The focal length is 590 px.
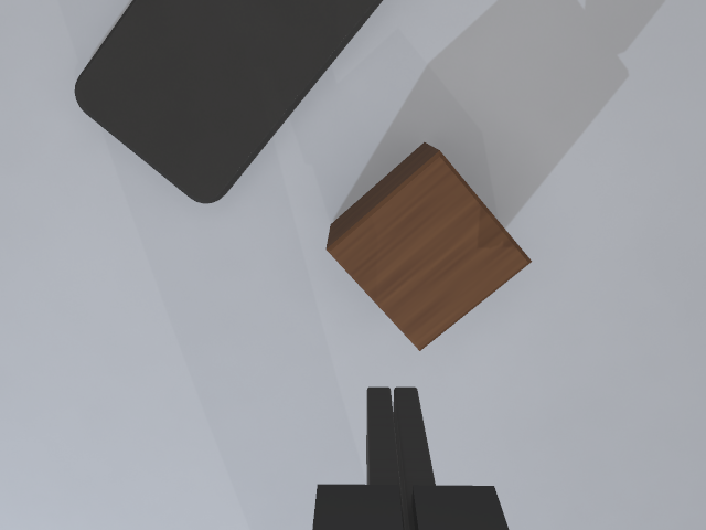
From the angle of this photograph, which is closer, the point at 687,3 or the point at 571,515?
the point at 687,3

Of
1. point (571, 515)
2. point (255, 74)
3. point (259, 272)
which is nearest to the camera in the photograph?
point (255, 74)

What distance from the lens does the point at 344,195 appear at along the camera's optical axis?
247 mm

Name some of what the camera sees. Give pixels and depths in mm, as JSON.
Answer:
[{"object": "block", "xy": [425, 246], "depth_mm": 205}, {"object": "phone", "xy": [211, 80], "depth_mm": 227}]

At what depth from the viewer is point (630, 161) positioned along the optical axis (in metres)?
0.24

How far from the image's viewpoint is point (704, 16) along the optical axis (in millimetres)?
229

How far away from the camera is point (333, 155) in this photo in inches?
9.56

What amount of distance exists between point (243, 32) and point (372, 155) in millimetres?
68

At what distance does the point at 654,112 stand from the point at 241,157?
167 mm

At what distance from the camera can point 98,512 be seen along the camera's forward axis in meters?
0.29

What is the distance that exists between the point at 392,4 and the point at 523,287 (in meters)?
0.13

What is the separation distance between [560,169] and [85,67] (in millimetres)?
193

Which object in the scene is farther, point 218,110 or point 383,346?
point 383,346

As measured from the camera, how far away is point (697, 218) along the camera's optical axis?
0.820ft

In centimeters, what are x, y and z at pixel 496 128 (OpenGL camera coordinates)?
(5.8, 5.5, -24.0)

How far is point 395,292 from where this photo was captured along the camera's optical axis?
0.21 meters

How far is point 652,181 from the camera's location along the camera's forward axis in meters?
0.25

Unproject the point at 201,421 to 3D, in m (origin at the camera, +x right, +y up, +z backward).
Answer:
(-0.070, -0.072, -0.275)
